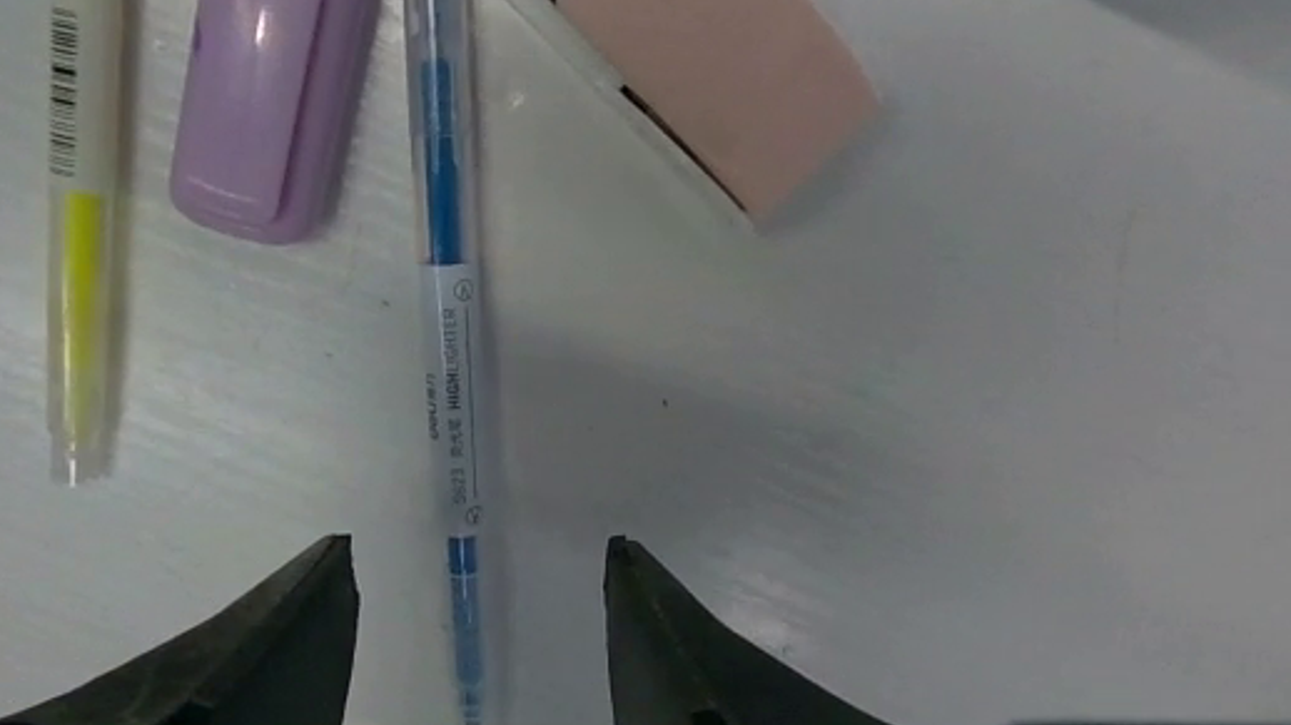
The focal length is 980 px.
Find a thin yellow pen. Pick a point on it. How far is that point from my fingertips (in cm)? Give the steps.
Where the fingertips would meet: pixel (476, 562), depth ≈ 14.9 cm
Thin yellow pen: pixel (76, 355), depth ≈ 16.6 cm
Ahead = object depth − fingertip depth = 16.6 − 14.9 = 1.7 cm
Right of the fingertips ≈ -6.9 cm
Down from the fingertips ≈ -3.3 cm
Distance = √(ahead² + right² + down²) = √(1.7² + (-6.9)² + (-3.3)²) = 7.8 cm
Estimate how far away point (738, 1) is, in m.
0.116
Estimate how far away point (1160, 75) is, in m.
0.151
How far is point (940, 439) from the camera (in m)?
0.173
